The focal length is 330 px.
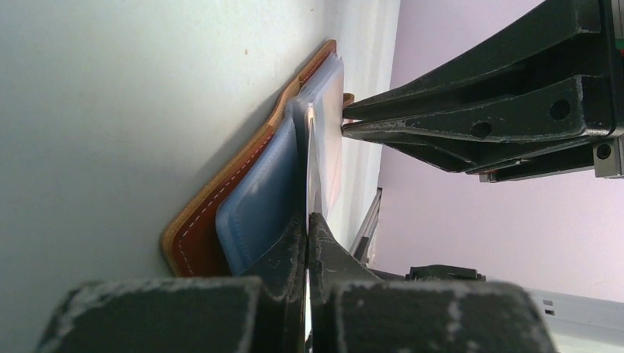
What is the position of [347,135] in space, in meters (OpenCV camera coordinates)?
(0.022, -0.025, 0.207)

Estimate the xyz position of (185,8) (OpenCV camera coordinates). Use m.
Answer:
(-0.031, -0.041, 0.081)

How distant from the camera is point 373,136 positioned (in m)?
0.200

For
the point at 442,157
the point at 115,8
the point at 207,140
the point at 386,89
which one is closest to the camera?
the point at 115,8

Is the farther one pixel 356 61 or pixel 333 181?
pixel 356 61

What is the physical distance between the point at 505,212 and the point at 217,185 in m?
0.679

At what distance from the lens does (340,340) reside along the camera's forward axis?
30mm

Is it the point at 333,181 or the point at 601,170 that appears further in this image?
the point at 333,181

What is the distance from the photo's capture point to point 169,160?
8.3cm

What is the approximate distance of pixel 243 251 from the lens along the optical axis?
106 millimetres

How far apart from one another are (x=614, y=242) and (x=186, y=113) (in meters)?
0.776

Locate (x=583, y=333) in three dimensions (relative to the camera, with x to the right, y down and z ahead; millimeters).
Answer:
(261, 152, 316)

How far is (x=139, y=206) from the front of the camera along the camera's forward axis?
7.6cm

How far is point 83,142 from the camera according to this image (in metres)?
0.061

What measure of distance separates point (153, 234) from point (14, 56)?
0.150 feet

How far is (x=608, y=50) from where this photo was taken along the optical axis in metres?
0.122

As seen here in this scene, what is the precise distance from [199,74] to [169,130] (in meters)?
0.019

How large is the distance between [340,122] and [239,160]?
111 millimetres

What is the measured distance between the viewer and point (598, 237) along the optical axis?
598mm

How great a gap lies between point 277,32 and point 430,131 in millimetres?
89

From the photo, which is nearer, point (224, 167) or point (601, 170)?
point (224, 167)

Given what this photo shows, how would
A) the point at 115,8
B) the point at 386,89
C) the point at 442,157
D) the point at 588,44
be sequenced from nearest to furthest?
the point at 115,8, the point at 588,44, the point at 442,157, the point at 386,89

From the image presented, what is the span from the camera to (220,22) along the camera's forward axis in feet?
0.313
